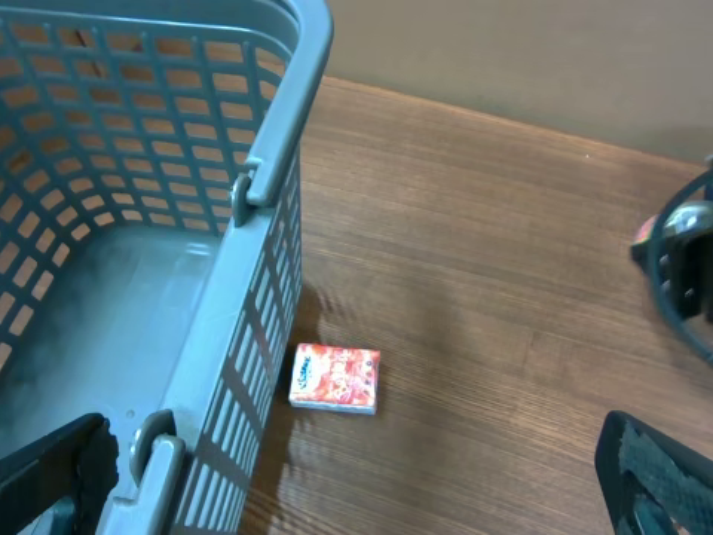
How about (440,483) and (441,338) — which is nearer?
(440,483)

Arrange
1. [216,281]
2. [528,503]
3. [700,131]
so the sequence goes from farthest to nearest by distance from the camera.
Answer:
[700,131], [528,503], [216,281]

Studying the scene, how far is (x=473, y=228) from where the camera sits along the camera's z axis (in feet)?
1.719

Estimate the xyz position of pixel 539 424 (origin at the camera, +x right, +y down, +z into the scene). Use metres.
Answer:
(0.158, 0.135, 0.413)

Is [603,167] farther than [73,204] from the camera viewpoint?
Yes

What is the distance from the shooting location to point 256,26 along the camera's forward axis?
0.290 m

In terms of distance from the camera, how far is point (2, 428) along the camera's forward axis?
1.272 ft

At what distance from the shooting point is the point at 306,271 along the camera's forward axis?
0.499 meters

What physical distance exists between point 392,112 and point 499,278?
0.890 feet

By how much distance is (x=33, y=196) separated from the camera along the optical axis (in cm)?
41.1

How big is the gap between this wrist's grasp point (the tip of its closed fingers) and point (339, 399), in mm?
316

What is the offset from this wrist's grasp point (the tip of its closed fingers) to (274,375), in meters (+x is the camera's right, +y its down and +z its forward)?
(-0.064, 0.050, 0.282)

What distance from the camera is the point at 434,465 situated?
0.397 m

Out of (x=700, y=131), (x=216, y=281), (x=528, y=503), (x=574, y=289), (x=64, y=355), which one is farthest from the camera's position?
(x=700, y=131)

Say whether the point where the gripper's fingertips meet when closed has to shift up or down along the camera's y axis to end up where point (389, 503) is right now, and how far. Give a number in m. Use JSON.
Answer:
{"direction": "down", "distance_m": 0.154}

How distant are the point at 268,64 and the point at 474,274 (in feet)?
0.944

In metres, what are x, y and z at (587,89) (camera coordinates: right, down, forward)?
(0.272, -0.209, 0.563)

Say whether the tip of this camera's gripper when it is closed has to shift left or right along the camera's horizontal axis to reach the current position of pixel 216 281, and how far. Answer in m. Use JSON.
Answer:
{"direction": "left", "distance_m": 0.051}

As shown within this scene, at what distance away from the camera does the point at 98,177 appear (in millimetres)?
435

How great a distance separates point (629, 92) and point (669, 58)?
0.051 m

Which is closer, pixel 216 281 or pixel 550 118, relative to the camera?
pixel 216 281

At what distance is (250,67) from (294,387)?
0.822 ft

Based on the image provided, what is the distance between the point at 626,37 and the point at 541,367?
359 millimetres

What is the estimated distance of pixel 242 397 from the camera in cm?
27.1

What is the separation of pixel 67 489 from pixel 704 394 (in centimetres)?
50.2

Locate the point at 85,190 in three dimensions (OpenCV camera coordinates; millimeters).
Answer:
(-250, -71, 442)

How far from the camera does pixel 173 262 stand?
0.471 m
